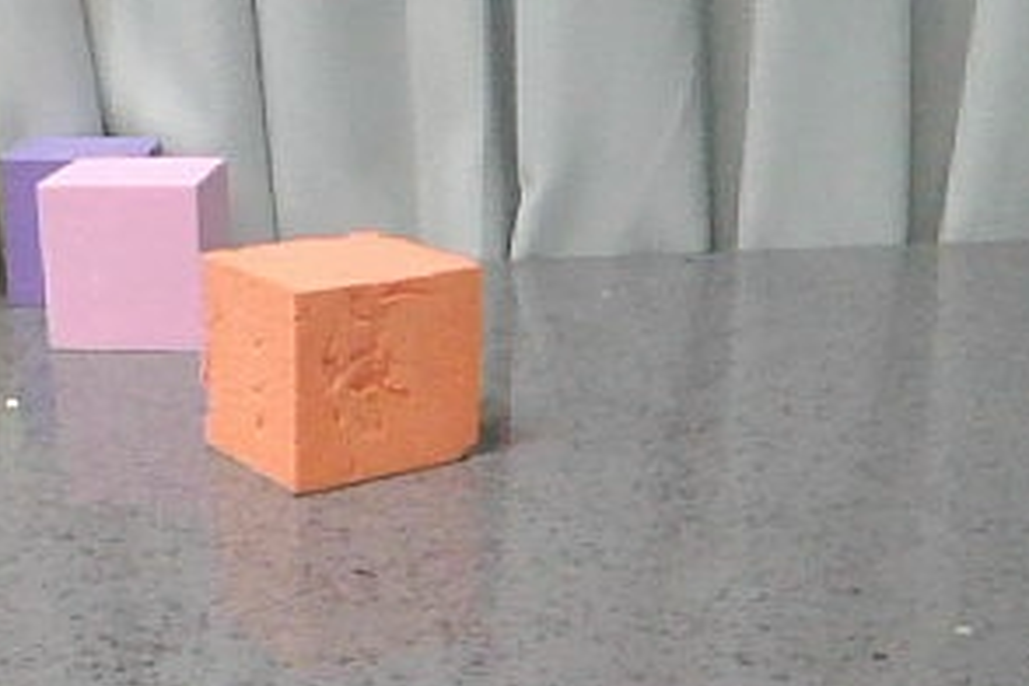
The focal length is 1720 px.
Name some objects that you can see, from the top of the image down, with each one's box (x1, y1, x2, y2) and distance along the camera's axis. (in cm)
pink cube: [38, 158, 231, 350]; 63.1 cm
orange cube: [203, 234, 483, 494]; 48.7 cm

